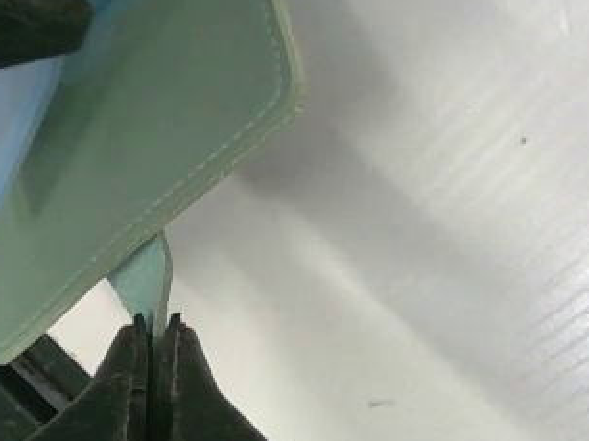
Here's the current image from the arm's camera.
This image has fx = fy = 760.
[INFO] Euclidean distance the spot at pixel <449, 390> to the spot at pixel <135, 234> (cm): 10
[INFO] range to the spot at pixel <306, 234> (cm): 19
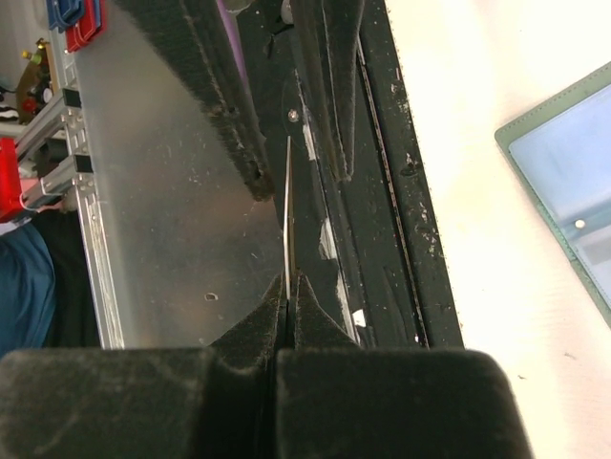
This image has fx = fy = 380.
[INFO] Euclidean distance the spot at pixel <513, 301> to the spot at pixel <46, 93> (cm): 211
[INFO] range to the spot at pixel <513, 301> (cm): 27
